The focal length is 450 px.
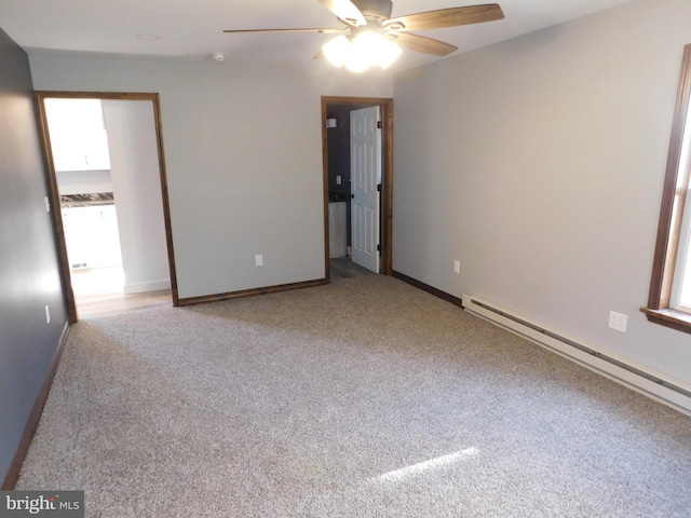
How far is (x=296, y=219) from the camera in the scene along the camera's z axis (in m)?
4.81

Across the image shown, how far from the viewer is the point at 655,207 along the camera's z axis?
2.57 meters

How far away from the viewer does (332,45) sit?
7.11ft

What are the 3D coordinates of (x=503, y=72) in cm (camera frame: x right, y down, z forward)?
(123, -145, 348)

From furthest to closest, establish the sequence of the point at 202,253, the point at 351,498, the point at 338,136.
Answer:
1. the point at 338,136
2. the point at 202,253
3. the point at 351,498

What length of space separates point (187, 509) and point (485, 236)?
3.01 m

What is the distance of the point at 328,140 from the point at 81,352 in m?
4.41

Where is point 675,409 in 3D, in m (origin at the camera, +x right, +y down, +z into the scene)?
(1.87, 0.85, 2.53)

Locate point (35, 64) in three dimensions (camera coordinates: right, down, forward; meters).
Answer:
(-2.49, -1.57, 3.60)

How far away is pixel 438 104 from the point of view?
424 cm

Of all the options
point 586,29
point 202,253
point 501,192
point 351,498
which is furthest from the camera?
point 202,253

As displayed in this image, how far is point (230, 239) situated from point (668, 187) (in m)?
3.62

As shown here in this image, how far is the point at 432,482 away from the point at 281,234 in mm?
3216

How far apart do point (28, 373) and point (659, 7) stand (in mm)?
4006

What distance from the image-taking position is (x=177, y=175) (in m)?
4.21

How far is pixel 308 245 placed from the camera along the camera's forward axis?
4.93 meters

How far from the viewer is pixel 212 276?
4562mm

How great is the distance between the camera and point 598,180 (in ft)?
9.39

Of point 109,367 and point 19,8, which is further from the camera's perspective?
point 109,367

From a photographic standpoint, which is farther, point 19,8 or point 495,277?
point 495,277

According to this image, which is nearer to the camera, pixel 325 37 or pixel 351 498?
pixel 351 498

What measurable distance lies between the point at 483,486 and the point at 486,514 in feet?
0.54

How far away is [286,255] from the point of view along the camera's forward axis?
15.9ft
